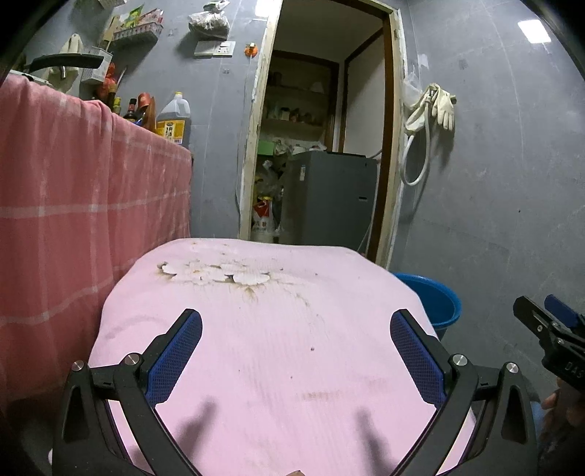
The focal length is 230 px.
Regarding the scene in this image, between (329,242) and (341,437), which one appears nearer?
(341,437)

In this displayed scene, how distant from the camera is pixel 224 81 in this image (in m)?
0.70

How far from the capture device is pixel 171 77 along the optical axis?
628 mm

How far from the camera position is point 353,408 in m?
0.13

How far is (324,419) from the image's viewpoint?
0.398 feet

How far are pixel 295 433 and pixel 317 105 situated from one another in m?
2.45

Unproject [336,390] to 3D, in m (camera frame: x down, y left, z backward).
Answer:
(0.111, -0.033, -0.145)

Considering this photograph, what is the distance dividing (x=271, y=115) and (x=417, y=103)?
1520 mm

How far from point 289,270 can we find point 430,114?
995mm

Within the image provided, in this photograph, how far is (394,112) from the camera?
0.94m

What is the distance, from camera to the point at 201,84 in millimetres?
678

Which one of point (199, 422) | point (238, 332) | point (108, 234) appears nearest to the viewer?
point (199, 422)

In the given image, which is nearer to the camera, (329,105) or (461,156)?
(461,156)

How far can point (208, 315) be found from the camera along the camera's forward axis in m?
0.22

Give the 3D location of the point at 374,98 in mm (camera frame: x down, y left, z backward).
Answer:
(-1130, -619, -1361)

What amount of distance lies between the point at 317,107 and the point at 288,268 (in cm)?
217.7

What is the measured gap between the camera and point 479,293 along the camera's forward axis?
0.63 meters

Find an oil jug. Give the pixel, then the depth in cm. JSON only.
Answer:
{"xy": [173, 119], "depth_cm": 63.6}
